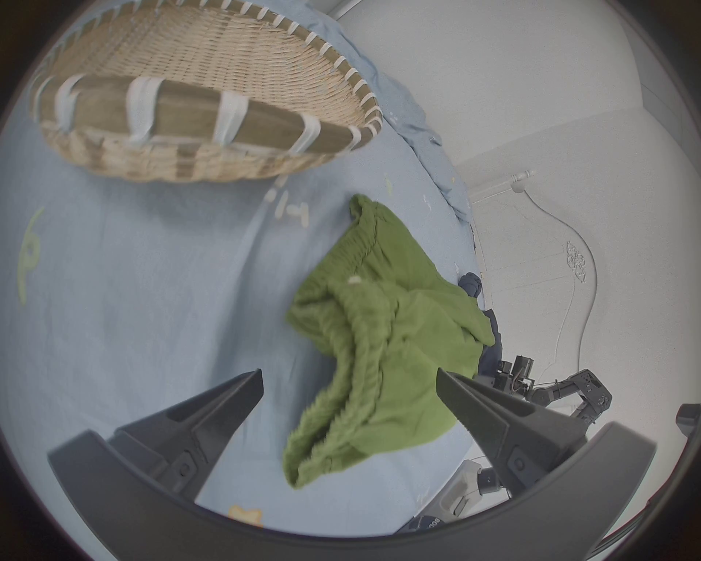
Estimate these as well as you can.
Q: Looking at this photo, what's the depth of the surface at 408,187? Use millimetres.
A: 377 millimetres
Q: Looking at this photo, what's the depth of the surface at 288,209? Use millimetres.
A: 142 millimetres
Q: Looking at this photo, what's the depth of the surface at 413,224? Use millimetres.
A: 338 millimetres
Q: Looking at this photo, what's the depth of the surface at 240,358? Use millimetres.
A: 97 millimetres
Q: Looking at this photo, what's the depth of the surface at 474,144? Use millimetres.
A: 1247 millimetres
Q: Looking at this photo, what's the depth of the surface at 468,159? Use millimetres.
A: 1390 millimetres
